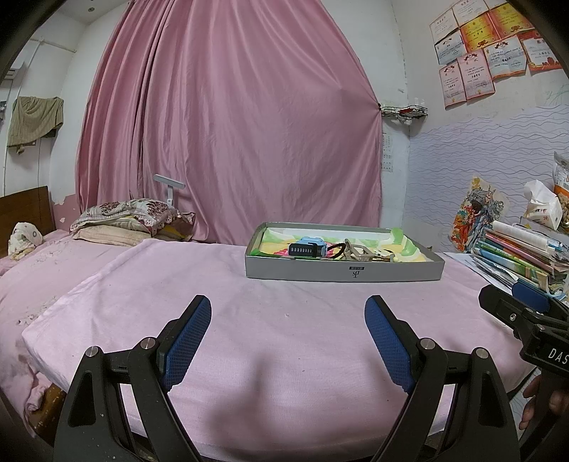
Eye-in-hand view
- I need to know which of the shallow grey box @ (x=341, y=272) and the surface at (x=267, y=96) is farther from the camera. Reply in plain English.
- My answer is the surface at (x=267, y=96).
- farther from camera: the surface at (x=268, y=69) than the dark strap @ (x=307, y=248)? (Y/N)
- Y
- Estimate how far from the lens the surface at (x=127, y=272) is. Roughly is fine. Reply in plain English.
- Estimated at 289mm.
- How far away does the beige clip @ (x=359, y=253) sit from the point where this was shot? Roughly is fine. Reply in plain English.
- That's 352mm.
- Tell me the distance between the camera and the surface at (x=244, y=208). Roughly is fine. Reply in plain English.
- 1379mm or so.
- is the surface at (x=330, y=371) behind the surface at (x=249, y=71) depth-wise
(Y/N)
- N
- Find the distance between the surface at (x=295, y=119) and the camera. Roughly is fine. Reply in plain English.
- Roughly 1204mm from the viewpoint.
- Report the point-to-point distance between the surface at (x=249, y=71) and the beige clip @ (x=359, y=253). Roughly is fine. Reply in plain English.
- Just about 1372mm.
